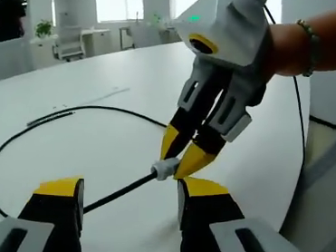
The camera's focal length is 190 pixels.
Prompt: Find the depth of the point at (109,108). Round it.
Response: Somewhere near 0.52m.

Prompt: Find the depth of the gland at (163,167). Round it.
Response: Somewhere near 0.20m.

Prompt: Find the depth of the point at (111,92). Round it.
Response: Somewhere near 0.62m.

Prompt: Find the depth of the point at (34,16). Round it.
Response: Somewhere near 4.10m.

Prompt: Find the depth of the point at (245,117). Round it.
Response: Somewhere near 0.17m.

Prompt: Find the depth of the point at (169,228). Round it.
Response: Somewhere near 0.24m.

